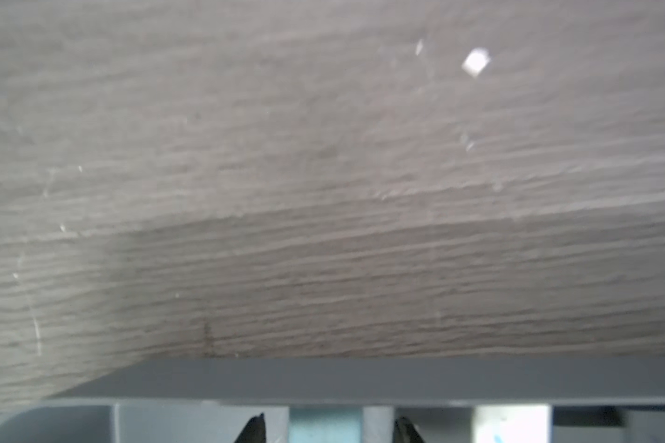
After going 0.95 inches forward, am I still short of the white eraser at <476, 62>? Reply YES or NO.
YES
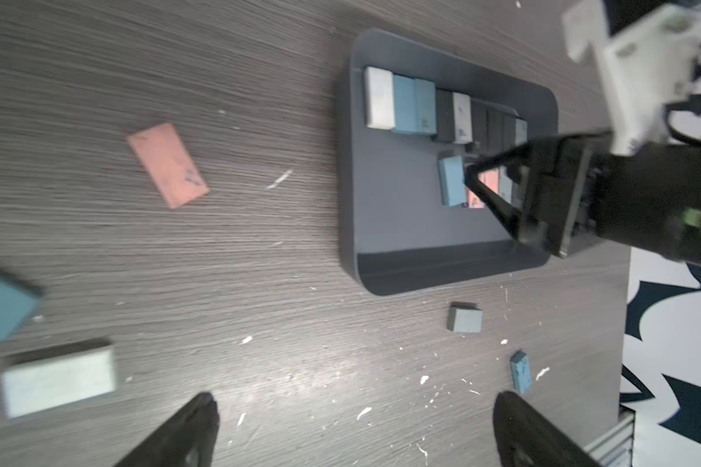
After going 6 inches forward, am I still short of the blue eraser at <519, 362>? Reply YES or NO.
YES
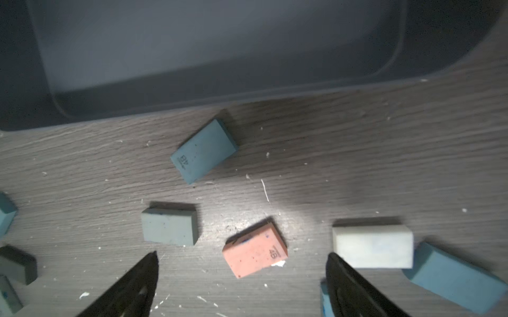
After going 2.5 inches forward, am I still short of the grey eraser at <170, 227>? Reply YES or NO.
NO
